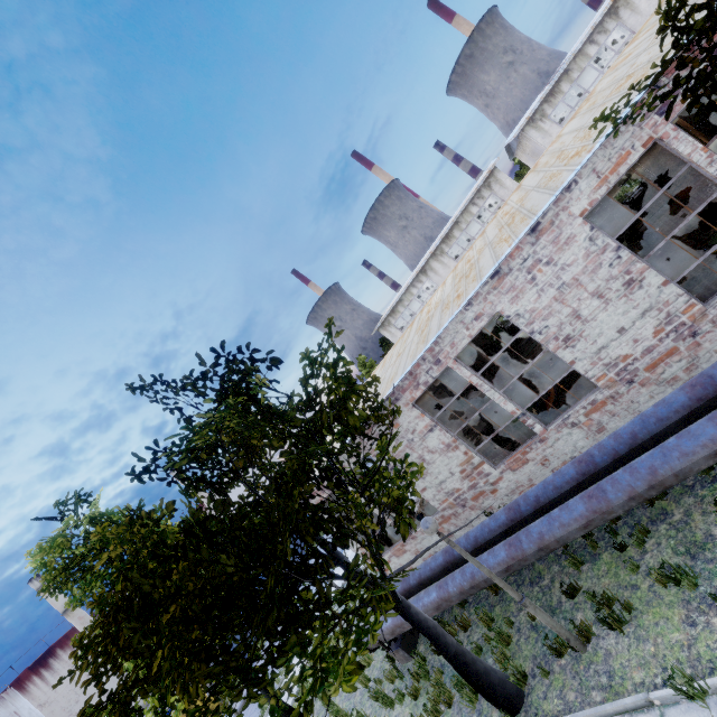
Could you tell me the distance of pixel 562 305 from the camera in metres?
8.36

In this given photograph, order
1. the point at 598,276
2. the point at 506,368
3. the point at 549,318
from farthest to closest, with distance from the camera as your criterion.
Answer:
the point at 506,368 > the point at 549,318 > the point at 598,276

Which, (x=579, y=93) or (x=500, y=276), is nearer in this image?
(x=500, y=276)

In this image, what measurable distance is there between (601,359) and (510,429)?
6330mm

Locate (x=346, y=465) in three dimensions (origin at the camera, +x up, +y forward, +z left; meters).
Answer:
(-3.77, 12.62, 0.41)

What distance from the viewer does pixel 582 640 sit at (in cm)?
611

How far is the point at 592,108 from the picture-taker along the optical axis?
31.3 feet

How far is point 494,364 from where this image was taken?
18.7 meters

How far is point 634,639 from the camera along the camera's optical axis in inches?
221

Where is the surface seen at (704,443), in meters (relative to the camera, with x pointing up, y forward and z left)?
(-1.28, 5.43, -5.23)

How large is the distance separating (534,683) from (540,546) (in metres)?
2.31

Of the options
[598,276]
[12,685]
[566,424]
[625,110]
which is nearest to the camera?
[625,110]

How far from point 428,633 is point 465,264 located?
411 inches

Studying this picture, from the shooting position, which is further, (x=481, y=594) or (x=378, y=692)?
(x=378, y=692)

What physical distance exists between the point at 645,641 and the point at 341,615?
497 centimetres

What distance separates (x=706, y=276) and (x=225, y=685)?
536 inches

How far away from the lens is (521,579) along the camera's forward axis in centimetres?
850

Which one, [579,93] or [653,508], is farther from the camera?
[579,93]

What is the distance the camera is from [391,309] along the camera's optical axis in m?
33.5

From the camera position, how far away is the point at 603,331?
827 centimetres

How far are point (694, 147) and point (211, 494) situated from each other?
10.5 metres

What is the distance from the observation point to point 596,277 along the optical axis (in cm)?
792

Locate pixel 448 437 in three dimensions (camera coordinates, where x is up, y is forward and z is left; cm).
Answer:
(-237, 1076, -271)
